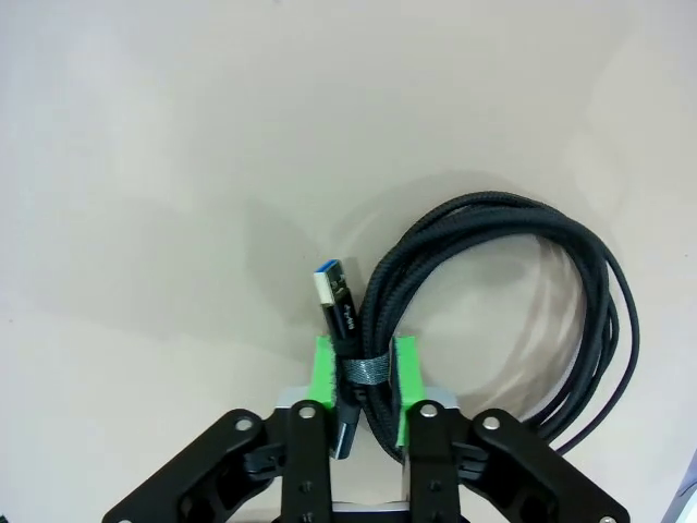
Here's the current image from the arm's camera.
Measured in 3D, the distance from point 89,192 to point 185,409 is 4.1 inches.
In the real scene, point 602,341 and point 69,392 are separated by 10.6 inches, point to point.
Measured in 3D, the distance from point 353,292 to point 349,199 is 1.4 inches.
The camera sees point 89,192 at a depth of 5.4 inches.
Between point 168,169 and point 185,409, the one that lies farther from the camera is point 185,409.
